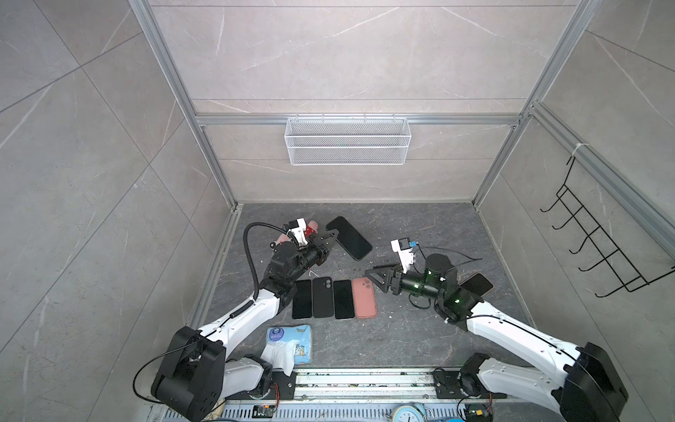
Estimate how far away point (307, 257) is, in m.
0.688
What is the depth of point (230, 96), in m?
0.888
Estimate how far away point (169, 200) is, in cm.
83.0
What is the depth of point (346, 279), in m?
0.968
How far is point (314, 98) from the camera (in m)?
0.897
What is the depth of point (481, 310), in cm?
55.7
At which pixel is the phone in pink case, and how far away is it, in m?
(344, 304), 0.906 m
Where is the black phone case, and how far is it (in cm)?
(323, 293), 92.7 cm
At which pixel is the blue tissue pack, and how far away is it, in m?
(302, 333), 0.795 m
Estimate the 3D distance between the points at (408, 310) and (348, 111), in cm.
74.3
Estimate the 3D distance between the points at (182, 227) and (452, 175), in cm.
111.7
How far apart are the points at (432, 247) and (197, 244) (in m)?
0.948
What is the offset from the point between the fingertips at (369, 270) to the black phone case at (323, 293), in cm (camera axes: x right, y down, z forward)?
-14.7, 11.7, 19.4
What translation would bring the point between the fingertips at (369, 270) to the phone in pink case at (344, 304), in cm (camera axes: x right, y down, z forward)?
-7.2, 15.2, 17.3
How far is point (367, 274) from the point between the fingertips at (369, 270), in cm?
3.5
